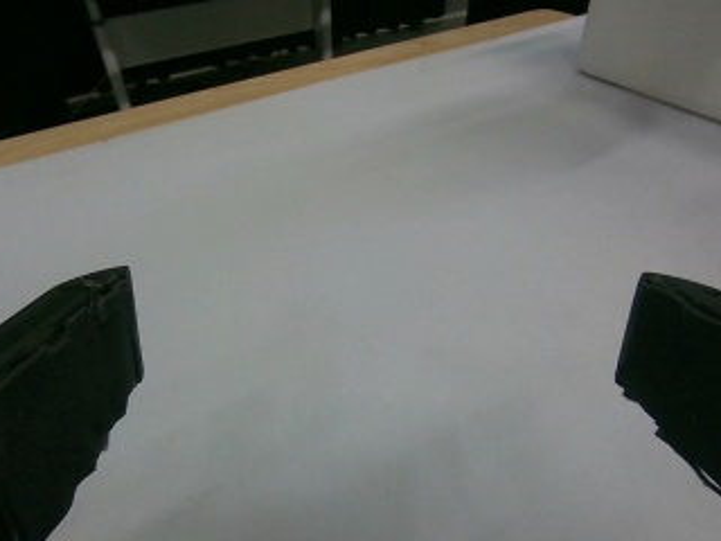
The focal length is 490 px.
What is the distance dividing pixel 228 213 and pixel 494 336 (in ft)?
0.54

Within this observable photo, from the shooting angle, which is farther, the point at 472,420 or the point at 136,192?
the point at 136,192

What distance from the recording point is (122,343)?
0.08 metres

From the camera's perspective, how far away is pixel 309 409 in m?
0.19

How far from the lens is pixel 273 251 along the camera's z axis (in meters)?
0.26

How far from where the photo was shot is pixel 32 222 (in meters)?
0.28

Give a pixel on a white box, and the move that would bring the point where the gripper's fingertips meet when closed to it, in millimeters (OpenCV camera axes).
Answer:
[701, 57], offset (239, -159, 245)

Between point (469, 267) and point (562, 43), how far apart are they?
0.37 meters

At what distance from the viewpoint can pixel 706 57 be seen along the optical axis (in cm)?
35.7

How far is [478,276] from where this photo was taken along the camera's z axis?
0.25 meters

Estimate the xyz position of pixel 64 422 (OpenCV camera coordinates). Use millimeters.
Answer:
(-42, 21, 66)

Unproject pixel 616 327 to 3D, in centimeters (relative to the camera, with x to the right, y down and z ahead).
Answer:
(11.3, 2.6, 22.3)

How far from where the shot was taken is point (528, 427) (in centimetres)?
18.6

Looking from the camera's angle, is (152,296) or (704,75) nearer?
(152,296)

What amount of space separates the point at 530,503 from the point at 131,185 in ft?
0.92

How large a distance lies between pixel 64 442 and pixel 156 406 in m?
0.13

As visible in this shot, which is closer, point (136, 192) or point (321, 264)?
point (321, 264)

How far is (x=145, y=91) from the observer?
6.282 ft
